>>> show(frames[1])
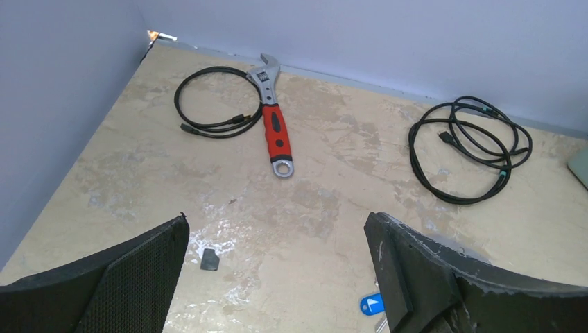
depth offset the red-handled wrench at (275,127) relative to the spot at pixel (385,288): 35.8 centimeters.
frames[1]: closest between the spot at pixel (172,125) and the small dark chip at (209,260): The small dark chip at (209,260).
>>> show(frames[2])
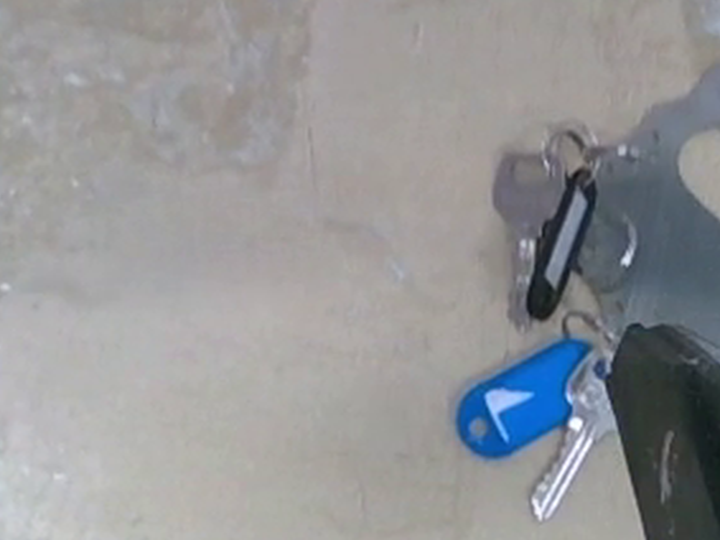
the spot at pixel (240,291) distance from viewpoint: 32.8 centimeters.
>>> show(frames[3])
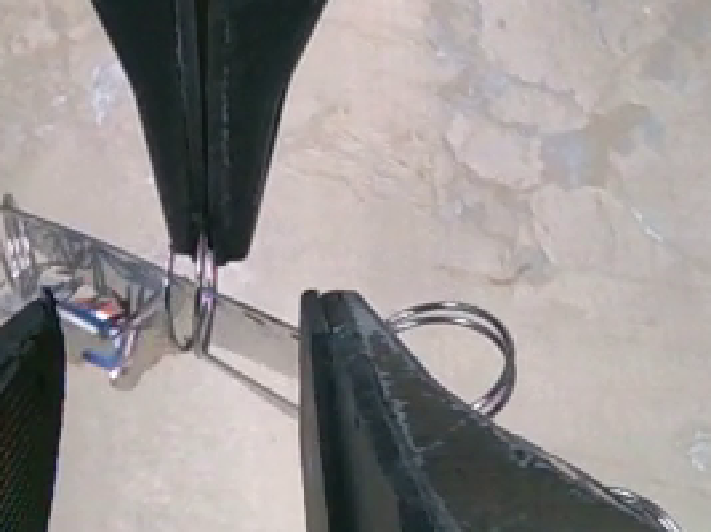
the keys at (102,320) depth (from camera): 45.4 centimeters.
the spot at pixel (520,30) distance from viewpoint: 47.4 centimeters.
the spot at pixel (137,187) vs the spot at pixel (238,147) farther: The spot at pixel (137,187).
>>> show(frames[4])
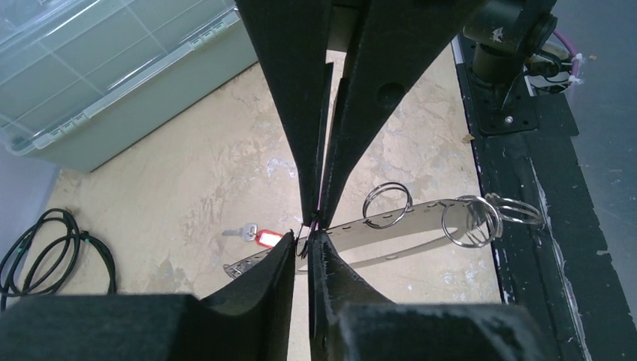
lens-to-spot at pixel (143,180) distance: 53.5 centimeters.
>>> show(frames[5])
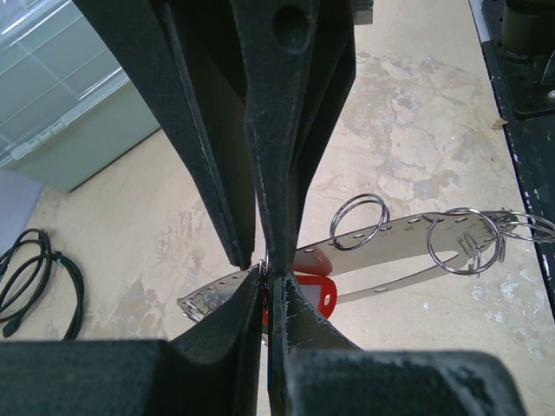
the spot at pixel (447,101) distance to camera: 42.7 centimeters.
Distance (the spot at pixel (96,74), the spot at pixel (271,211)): 49.2 centimeters.
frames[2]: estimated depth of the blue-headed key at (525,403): 32.9 centimeters.
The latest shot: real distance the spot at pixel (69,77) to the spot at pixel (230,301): 50.2 centimeters.
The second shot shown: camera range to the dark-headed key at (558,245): 33.2 centimeters.
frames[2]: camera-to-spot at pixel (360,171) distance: 33.7 centimeters.
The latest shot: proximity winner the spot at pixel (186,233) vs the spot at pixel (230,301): The spot at pixel (230,301).
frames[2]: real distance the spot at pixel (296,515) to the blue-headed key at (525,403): 7.4 centimeters.
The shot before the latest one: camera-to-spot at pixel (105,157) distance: 55.4 centimeters.
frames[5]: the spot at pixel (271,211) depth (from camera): 10.8 centimeters.
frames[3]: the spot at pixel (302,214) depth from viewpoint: 46.8 centimeters.
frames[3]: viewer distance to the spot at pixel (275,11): 13.2 centimeters.
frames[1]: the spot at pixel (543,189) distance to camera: 49.0 centimeters.
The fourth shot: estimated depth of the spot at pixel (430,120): 46.1 centimeters.
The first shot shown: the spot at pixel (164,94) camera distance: 51.3 centimeters.
